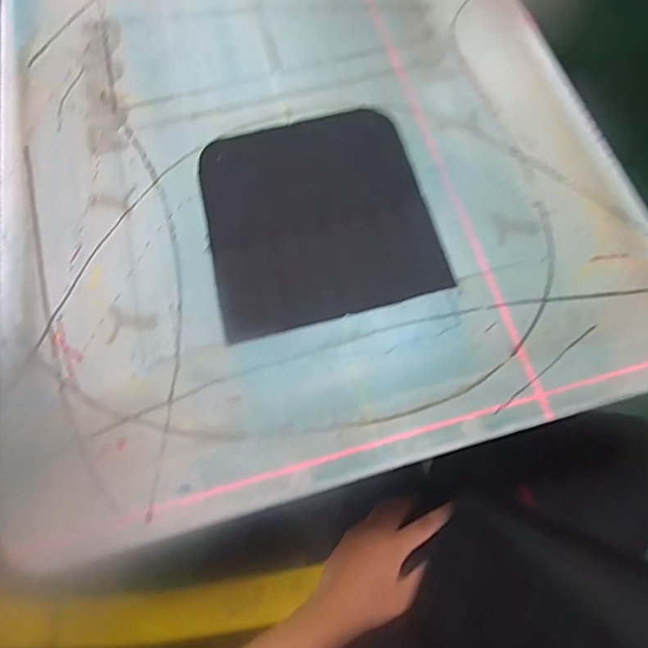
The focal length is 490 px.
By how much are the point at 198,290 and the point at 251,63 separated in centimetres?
27.3

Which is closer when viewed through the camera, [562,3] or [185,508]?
[185,508]

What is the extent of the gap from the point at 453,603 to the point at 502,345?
208 mm

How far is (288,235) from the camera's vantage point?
45.2cm

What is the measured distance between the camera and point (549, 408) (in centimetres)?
39.8

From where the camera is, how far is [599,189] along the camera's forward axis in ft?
1.487

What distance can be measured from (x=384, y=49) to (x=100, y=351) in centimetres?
43.0

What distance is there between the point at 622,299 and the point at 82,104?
0.576 meters

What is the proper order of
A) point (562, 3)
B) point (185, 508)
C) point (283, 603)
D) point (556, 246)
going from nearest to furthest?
point (185, 508), point (556, 246), point (283, 603), point (562, 3)

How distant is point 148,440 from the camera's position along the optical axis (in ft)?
1.334

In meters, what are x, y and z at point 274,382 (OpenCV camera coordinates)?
(-0.041, 0.047, 0.418)

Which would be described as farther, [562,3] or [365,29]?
[562,3]

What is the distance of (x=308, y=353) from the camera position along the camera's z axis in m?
0.423

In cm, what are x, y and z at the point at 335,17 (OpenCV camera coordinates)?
(1.3, -35.9, 53.5)

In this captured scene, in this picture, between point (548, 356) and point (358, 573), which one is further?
point (358, 573)

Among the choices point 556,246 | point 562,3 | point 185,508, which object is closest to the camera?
point 185,508

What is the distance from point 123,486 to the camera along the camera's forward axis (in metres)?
0.399

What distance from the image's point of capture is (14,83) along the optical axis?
1.749 ft

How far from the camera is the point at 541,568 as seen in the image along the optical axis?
39.4 cm

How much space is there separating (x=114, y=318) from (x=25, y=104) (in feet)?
0.927

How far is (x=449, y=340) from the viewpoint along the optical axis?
1.373ft

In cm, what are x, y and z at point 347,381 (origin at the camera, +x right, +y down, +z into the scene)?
(2.0, 4.6, 41.3)

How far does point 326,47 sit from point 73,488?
0.494 meters
